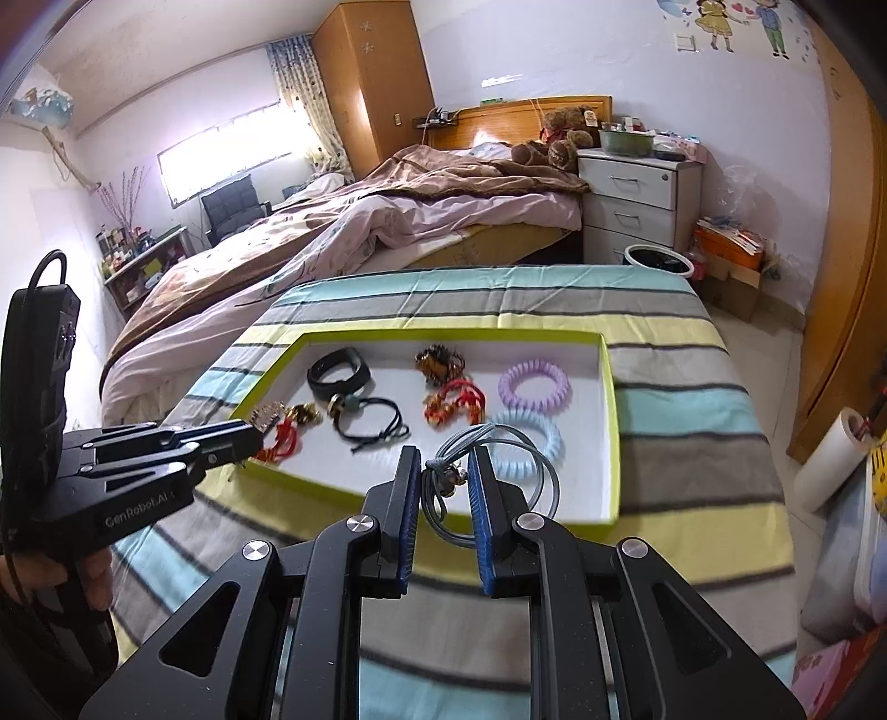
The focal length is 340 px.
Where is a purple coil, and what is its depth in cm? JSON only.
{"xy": [555, 401], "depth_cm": 22.9}
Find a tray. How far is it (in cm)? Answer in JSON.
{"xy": [325, 468], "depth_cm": 22.8}
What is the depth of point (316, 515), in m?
0.201
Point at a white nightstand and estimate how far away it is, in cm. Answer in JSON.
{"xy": [638, 198], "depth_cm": 91.9}
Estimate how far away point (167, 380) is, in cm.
60.6
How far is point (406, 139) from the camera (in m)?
2.060
